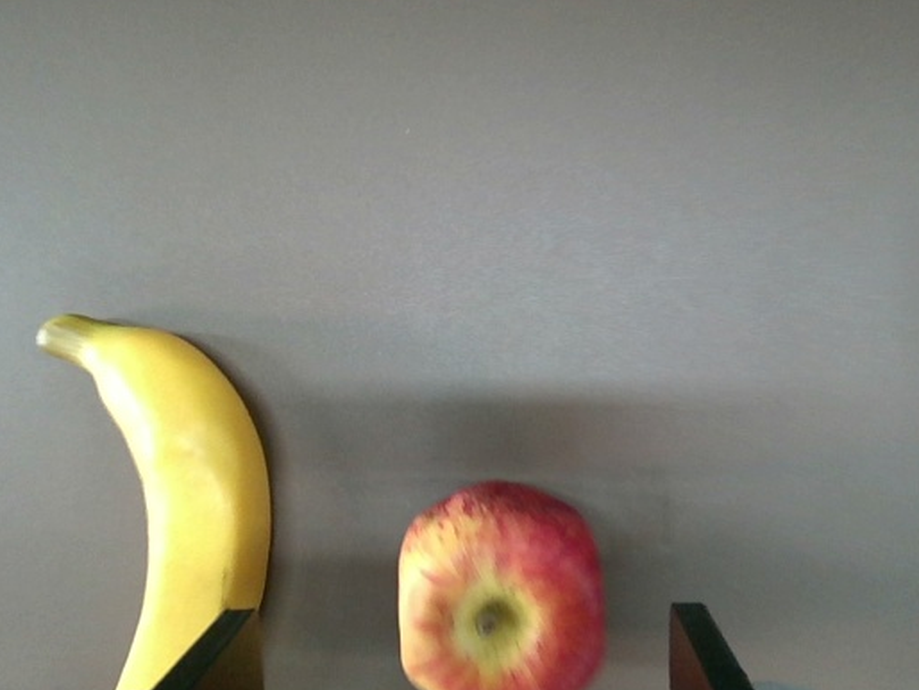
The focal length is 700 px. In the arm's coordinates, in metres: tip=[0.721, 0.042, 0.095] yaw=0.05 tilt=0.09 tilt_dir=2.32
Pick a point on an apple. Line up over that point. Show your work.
Apple: pixel (503, 599)
Spot straight below the gripper: (487, 565)
Error right in the picture ≈ 0.004 m
Error up in the picture ≈ -0.010 m
Picture right, in the arm's axes = (cos(yaw), sin(yaw)) = (cos(0.05), sin(0.05)) = (0.999, 0.050)
Picture up, in the arm's axes = (-sin(yaw), cos(yaw)) = (-0.050, 0.999)
Move = error right × picture right + error up × picture up = 0.004 × (0.999, 0.050) + (-0.010) × (-0.050, 0.999) = (0.004, -0.010) m
New position = tip + move = (0.721, 0.042) + (0.004, -0.010) = (0.725, 0.032) m
Distance to move = √(0.004² + (-0.010)²) = 0.011 m
Lined up to begin with (within 0.02 m)? 0.011 < 0.02, so yes
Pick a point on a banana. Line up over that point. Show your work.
Banana: pixel (186, 496)
Spot straight below the gripper: (487, 565)
Error right in the picture ≈ -0.104 m
Error up in the picture ≈ 0.016 m
Picture right, in the arm's axes = (cos(yaw), sin(yaw)) = (cos(0.05), sin(0.05)) = (0.999, 0.050)
Picture up, in the arm's axes = (-sin(yaw), cos(yaw)) = (-0.050, 0.999)
Move = error right × picture right + error up × picture up = -0.104 × (0.999, 0.050) + 0.016 × (-0.050, 0.999) = (-0.105, 0.011) m
New position = tip + move = (0.721, 0.042) + (-0.105, 0.011) = (0.616, 0.053) m
Distance to move = √((-0.105)² + 0.011²) = 0.106 m
Lined up to begin with (within 0.02 m)? 0.106 ≥ 0.02, so no
